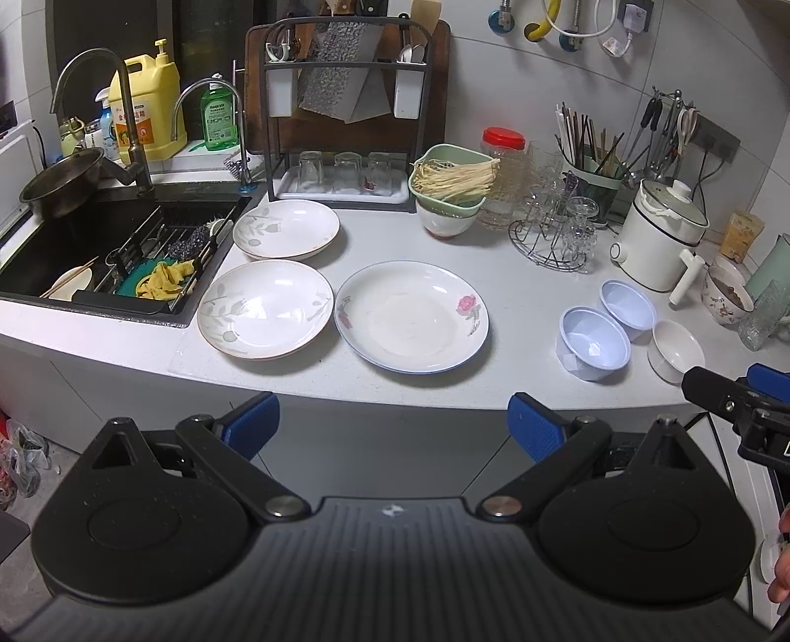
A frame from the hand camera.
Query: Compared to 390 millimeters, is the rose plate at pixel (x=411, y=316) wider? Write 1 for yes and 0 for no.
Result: 0
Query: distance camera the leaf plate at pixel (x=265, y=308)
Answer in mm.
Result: About 506 millimeters
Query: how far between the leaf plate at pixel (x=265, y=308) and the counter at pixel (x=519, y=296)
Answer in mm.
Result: About 391 millimeters
